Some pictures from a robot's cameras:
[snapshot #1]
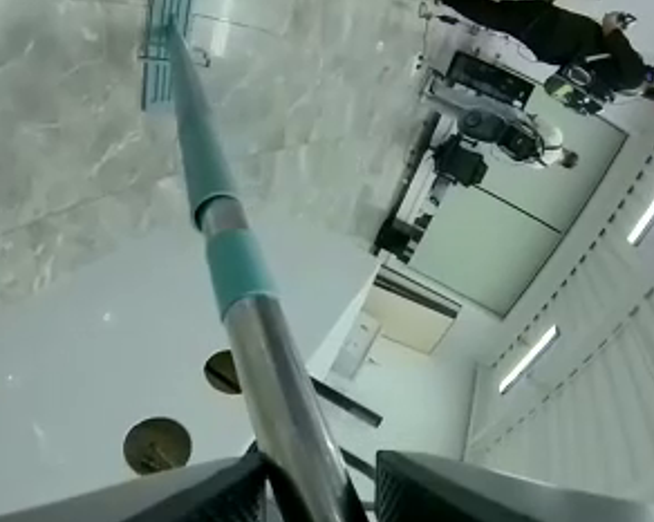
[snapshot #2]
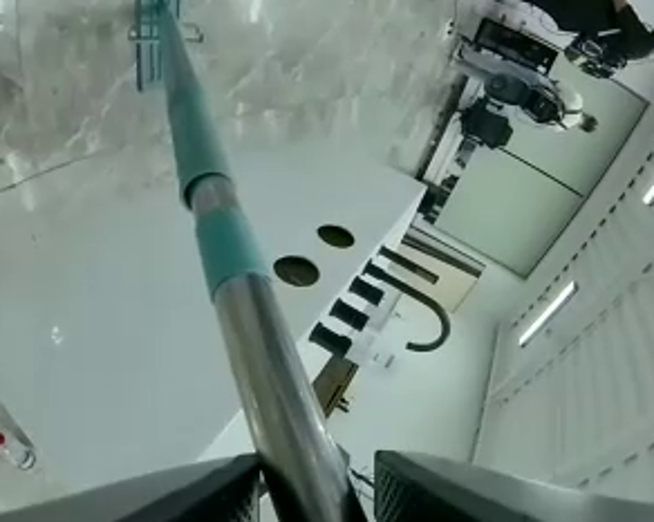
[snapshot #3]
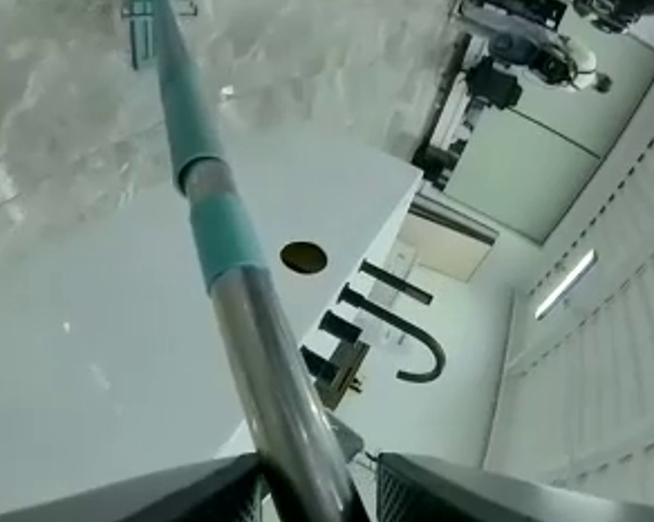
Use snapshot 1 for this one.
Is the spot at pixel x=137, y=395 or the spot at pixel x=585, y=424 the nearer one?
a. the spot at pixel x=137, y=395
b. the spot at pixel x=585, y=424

a.

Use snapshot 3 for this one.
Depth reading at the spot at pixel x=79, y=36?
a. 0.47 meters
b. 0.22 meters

a.

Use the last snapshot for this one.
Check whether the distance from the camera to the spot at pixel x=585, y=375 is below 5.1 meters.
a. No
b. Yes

b.

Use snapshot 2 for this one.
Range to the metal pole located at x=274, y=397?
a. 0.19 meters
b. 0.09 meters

b.

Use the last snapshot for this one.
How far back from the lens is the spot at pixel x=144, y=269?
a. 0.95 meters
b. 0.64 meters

b.

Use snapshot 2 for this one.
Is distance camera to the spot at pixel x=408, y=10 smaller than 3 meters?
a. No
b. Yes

b.

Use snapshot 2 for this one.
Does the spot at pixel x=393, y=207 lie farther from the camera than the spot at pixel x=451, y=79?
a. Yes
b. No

b.

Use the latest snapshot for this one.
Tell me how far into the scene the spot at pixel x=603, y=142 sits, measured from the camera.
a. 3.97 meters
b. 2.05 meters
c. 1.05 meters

a.

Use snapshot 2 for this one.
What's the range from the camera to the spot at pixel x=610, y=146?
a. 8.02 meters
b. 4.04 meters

b.

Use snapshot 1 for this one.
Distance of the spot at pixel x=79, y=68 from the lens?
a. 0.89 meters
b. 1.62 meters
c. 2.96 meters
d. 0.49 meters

d.

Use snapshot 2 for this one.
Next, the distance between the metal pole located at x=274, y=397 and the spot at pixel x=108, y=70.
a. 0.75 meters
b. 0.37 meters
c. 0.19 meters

a.

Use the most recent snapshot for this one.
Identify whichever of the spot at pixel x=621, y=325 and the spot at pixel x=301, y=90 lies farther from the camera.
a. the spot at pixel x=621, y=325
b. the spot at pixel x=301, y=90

a.

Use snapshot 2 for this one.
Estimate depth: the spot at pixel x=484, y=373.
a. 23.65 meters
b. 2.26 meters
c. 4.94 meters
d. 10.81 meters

c.

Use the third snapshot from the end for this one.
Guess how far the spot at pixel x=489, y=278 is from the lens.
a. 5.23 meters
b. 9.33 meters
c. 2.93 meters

a.

